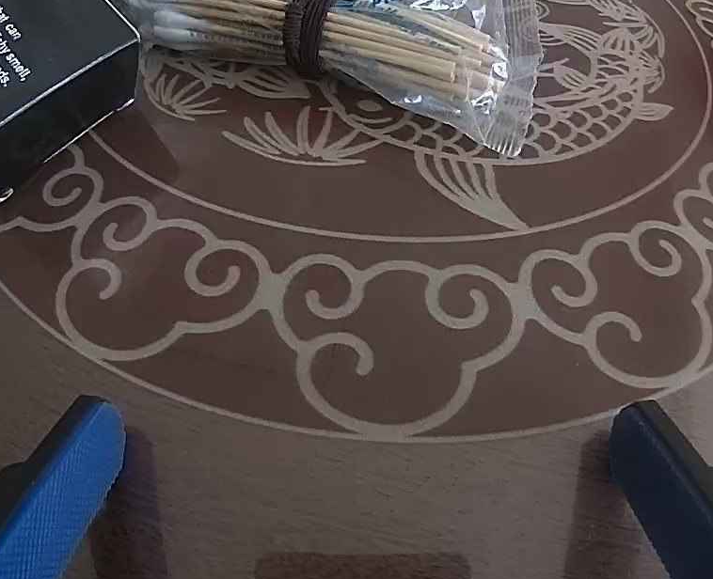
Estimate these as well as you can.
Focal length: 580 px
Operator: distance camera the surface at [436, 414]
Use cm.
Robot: ~12.0 centimeters
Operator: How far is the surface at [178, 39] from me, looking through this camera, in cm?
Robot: ~16.8 centimeters
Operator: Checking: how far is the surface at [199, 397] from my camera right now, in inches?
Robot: ~4.8 inches
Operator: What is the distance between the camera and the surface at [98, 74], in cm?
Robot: ~13.8 centimeters
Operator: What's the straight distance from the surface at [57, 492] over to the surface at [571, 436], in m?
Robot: ~0.100 meters
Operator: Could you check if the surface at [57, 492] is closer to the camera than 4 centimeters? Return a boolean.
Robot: false
